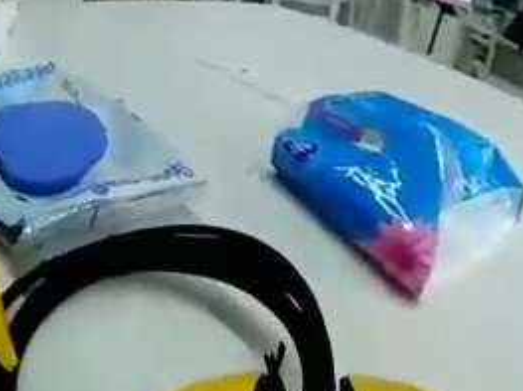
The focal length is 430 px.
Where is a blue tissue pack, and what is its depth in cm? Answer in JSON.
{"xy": [420, 191], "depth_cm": 21.0}
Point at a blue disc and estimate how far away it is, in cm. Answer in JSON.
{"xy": [44, 143], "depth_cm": 21.9}
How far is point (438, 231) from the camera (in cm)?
19.3
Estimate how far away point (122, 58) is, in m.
0.44
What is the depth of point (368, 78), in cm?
58.8
